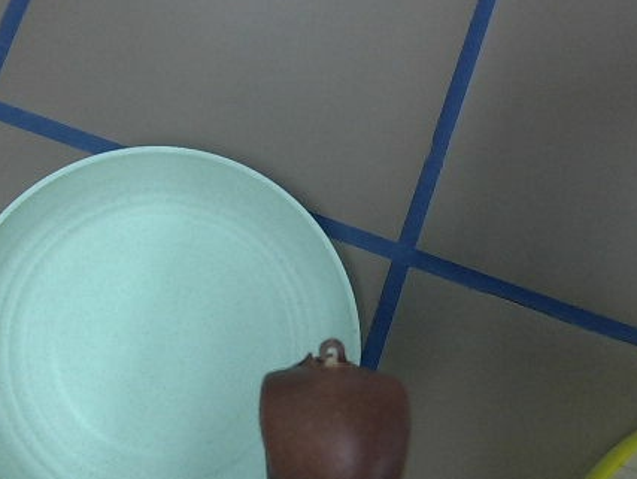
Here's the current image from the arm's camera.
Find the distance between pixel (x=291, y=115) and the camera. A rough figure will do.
38cm.
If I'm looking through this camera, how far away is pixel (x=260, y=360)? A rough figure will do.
It's about 36cm away.
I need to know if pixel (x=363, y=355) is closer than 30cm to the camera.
no
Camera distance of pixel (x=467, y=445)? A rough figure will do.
37cm, roughly.
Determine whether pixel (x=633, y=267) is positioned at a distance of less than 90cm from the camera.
yes
